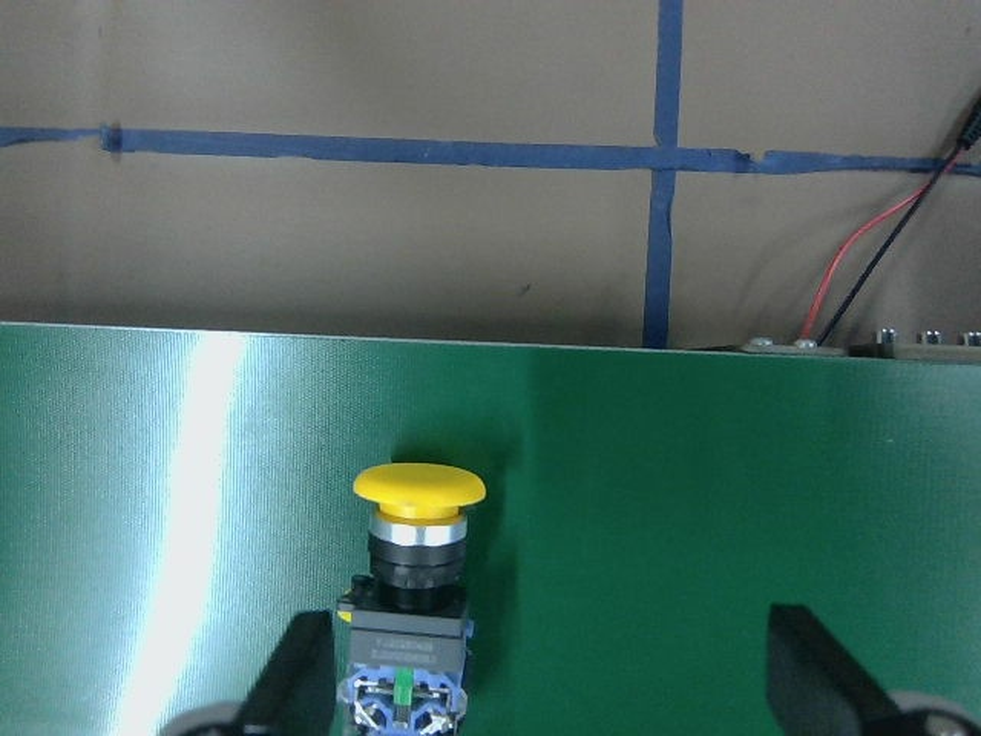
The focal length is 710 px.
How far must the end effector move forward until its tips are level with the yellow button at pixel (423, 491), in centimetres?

4.9 centimetres

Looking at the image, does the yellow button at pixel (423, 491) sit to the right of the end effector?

no

